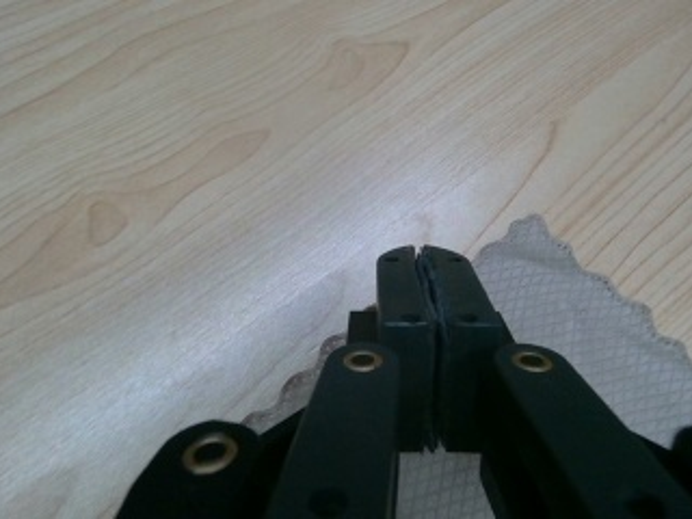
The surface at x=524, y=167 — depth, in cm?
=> The depth of the surface at x=524, y=167 is 15.8 centimetres.
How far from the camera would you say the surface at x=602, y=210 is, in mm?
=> In camera coordinates, the surface at x=602, y=210 has a depth of 152 millimetres.
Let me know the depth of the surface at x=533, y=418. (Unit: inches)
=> The depth of the surface at x=533, y=418 is 2.3 inches.
